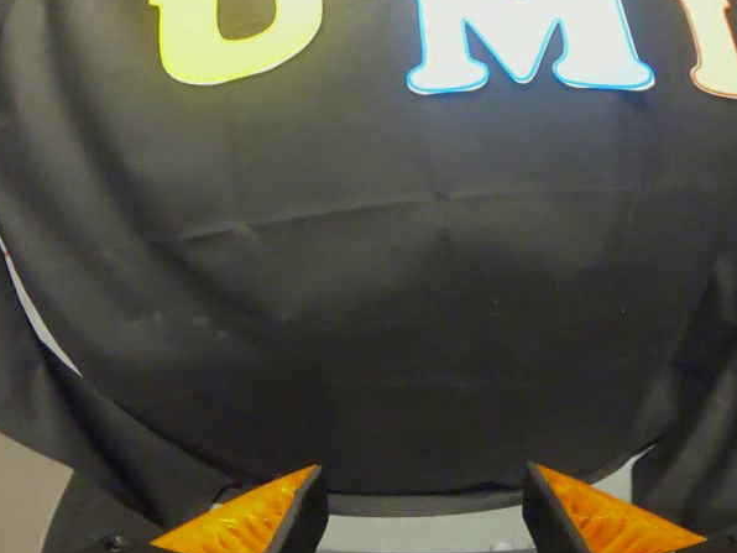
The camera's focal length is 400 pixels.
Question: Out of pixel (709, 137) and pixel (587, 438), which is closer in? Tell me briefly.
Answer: Of pixel (709, 137) and pixel (587, 438), the camera is closer to pixel (709, 137).

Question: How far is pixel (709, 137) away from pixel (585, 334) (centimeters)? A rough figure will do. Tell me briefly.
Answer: The segment joining pixel (709, 137) and pixel (585, 334) has a length of 48 cm.

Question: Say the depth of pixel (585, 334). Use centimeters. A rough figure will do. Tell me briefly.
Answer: The distance between the lens and pixel (585, 334) is 65 cm.

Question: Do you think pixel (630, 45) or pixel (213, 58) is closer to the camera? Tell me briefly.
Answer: The nearer to the camera, of pixel (630, 45) and pixel (213, 58), is pixel (630, 45).

